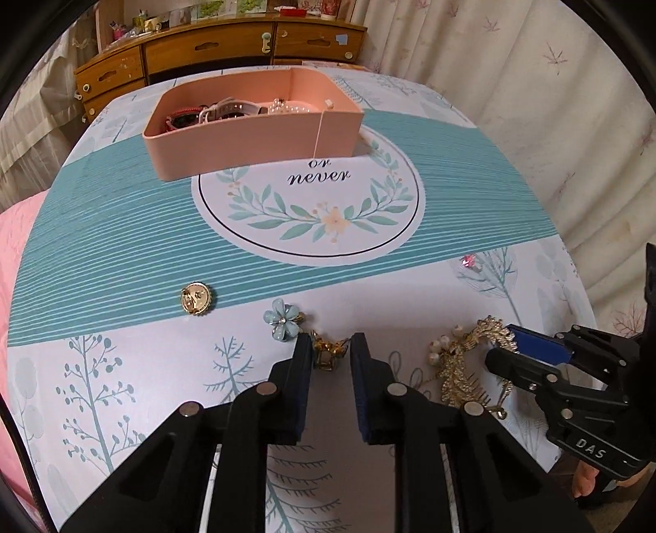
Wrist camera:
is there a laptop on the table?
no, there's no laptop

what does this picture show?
black robotic-style grippers working over a patterned table with scattered jewelry and a pink box of accessories.

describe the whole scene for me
a table with a white and teal botanical-print cover holds several pieces of jewelry and a pink open-top box with more accessories inside. black gripper jaws reach in from the bottom, and another black gripper is at the right near a gold leafy piece. behind the table there's a wooden dresser with drawers and a pale curtain.

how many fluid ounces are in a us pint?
there are 16 us fluid ounces in a us pint.

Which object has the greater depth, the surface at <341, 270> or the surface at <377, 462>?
The surface at <341, 270>

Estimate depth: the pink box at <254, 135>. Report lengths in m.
0.164 m

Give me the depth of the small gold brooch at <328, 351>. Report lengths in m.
0.127 m

